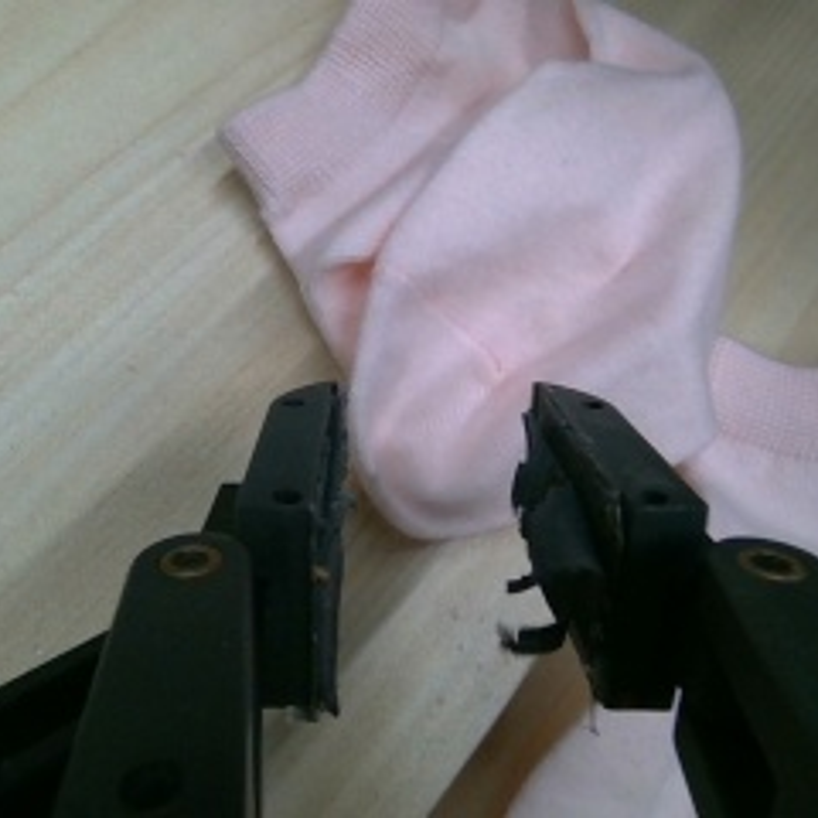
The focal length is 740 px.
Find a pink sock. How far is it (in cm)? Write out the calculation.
Position in the image: (489, 165)
Edge pixels: (314, 314), (734, 145)
Span in the image = √((734 - 314)² + (314 - 145)²) = 453 px
Actual span ≈ 7.9 cm
Distance = focal length · actual span / span in the image = 740 · 7.9 / 453 = 12.9 cm
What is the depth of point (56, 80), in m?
0.14
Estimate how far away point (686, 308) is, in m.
0.12
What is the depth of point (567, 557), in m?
0.08
